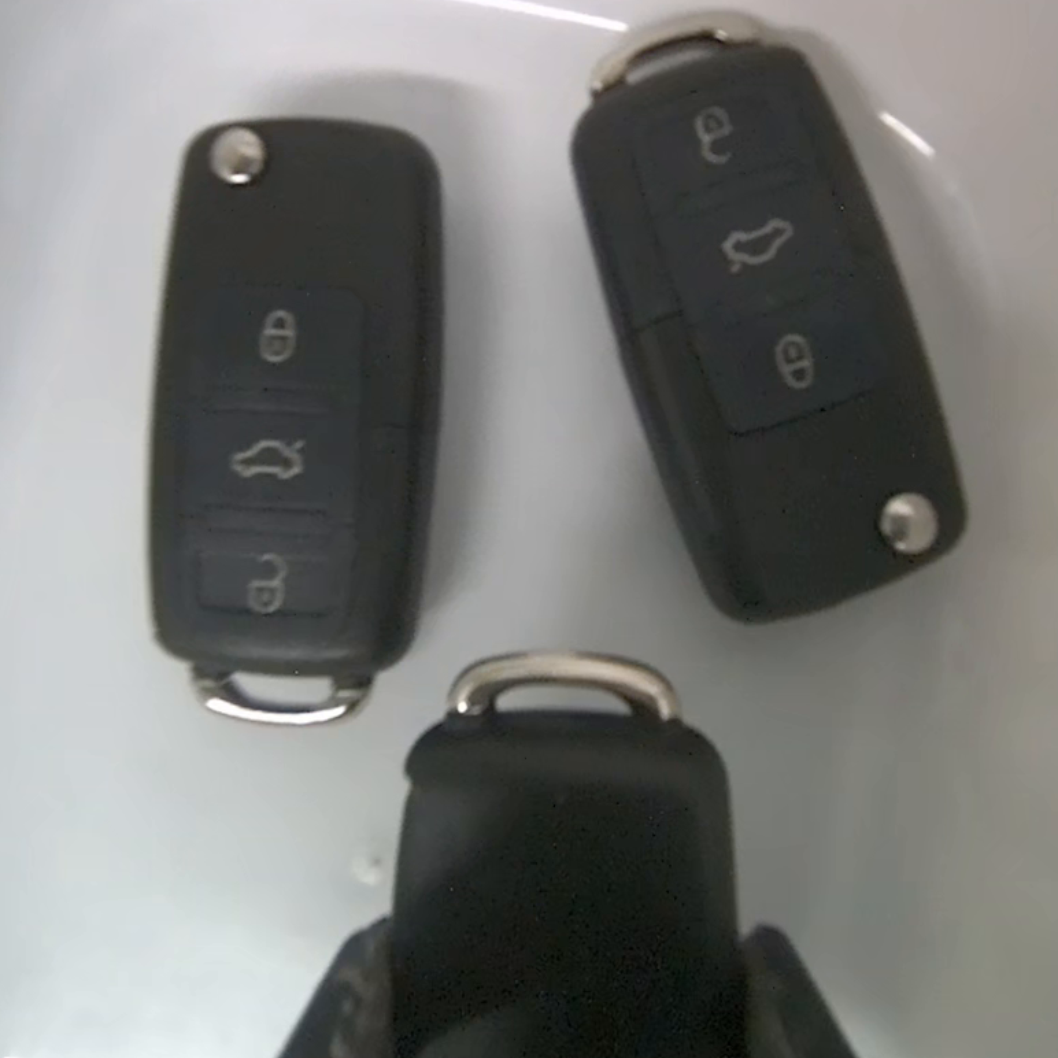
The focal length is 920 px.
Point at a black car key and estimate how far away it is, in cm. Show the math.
Position in the image: (303, 303)
Endpoints: (154, 410), (434, 431)
Apparent span = √((434 - 154)² + (431 - 410)²) = 281 px
Actual span ≈ 3.3 cm
Distance from the camera = focal length × actual span / apparent span = 920 × 3.3 / 281 = 10.8 cm
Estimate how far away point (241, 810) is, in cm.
11.9
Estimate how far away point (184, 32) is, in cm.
12.2
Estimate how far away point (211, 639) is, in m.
0.107
